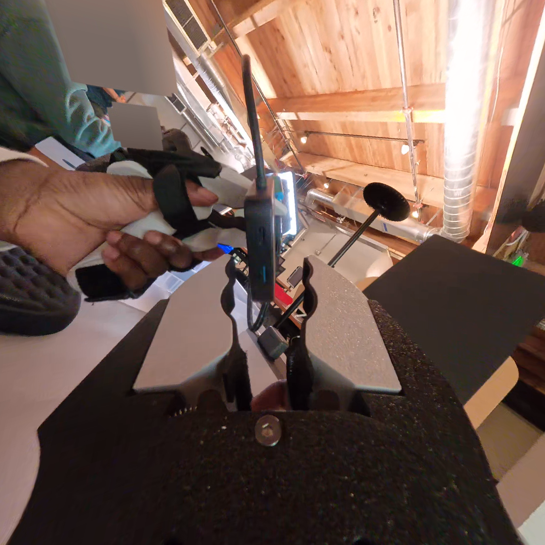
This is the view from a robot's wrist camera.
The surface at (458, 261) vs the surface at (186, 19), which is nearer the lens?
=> The surface at (458, 261)
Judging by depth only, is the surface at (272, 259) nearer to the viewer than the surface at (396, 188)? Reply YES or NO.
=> YES
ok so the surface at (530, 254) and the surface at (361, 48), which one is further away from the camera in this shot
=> The surface at (530, 254)
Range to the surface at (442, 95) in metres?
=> Around 2.21 metres
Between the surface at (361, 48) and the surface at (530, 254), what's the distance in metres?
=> Around 3.47 metres
